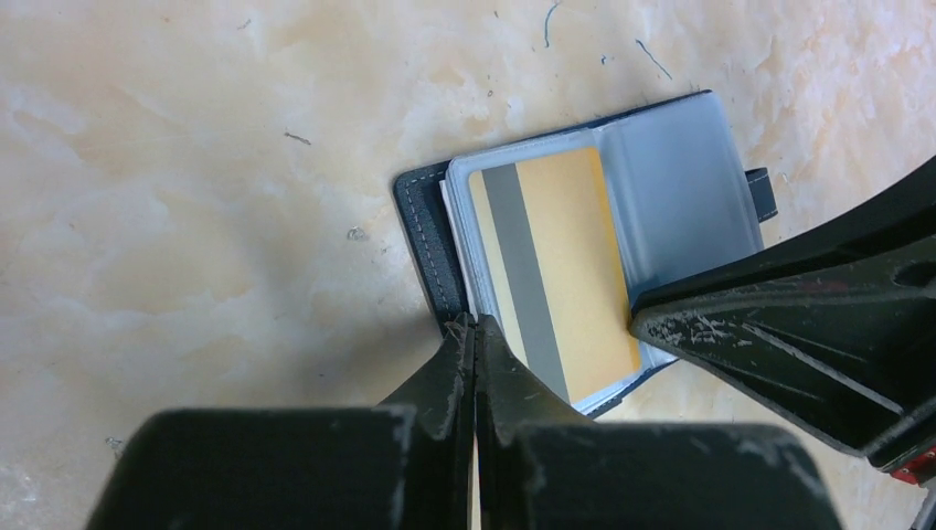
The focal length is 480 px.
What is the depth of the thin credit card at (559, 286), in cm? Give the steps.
Physical span ~ 8.8 cm
Opposite edges: (531, 159), (585, 398)
Span in pixels = sqrt((585 - 531)**2 + (398 - 159)**2) = 245 px
Depth = focal length * physical span / span in pixels = 480 * 8.8 / 245 = 17.2 cm
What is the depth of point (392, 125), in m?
0.147
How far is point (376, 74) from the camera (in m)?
0.145
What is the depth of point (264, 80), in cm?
13.0
